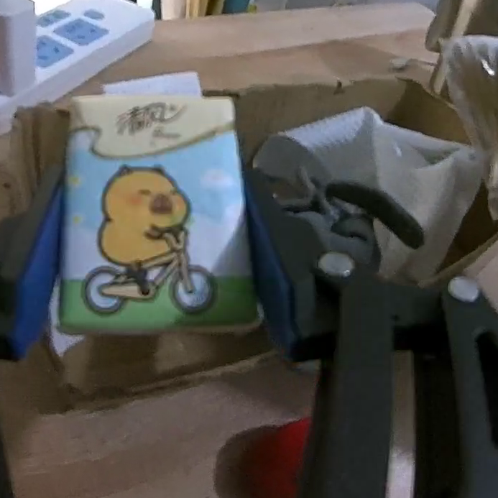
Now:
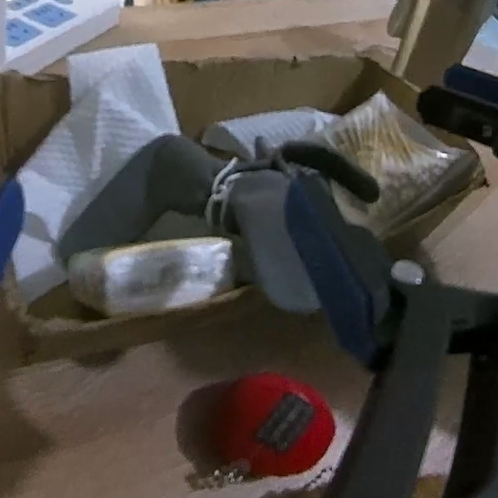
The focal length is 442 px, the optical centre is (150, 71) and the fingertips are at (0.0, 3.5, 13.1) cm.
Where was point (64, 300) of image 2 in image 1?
[102, 345]
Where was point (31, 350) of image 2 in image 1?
[67, 398]
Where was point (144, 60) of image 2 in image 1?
[184, 89]
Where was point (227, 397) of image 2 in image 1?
[269, 441]
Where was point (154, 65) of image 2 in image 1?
[195, 95]
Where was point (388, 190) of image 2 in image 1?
[432, 230]
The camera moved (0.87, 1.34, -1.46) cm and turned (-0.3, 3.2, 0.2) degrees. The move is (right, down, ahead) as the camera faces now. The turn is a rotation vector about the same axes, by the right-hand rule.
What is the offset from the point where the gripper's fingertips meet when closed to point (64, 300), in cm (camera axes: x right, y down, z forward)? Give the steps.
Same point in image 1: (102, 345)
Lens distortion: too large to triangulate
Depth by eye ~ 17.8 cm
Right of the camera ~ -3.9 cm
Down from the camera ~ 10.4 cm
From the fingertips = (right, down, depth) - fingertips = (-3.9, 10.4, 17.8) - (0.0, 3.5, 13.1) = (-3.9, 6.9, 4.7) cm
Would the fingertips close on that exact spot? no
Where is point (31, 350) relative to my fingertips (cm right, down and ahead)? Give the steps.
Same point in image 1: (67, 398)
Lens distortion: too large to triangulate
Depth by eye ~ 13.4 cm
Right of the camera ~ -4.4 cm
Down from the camera ~ 10.2 cm
From the fingertips = (right, down, depth) - fingertips = (-4.4, 10.2, 13.4) - (0.0, 3.5, 13.1) = (-4.4, 6.7, 0.3) cm
Would the fingertips close on that exact spot? no
